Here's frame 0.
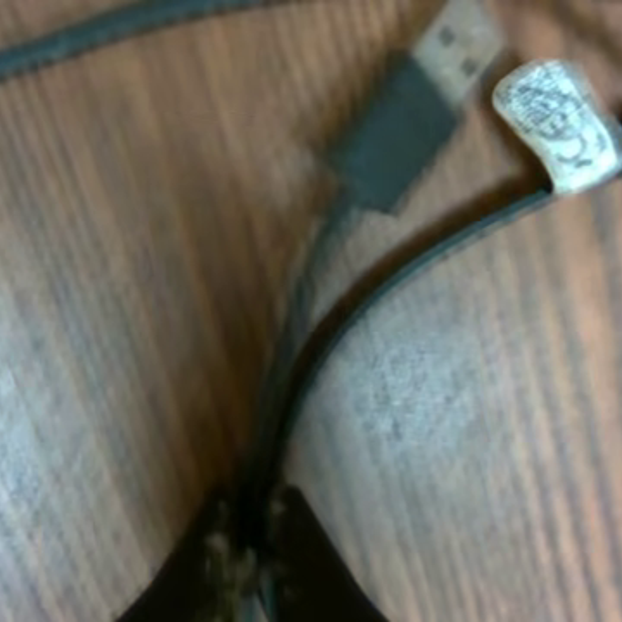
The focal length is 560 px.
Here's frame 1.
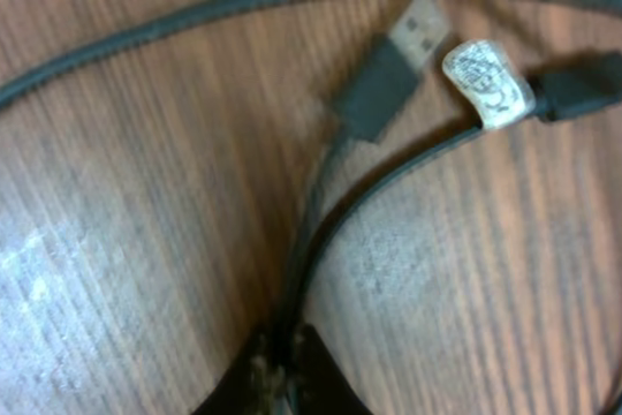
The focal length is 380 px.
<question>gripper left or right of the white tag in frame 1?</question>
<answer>Left</answer>
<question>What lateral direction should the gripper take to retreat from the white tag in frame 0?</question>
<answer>Left</answer>
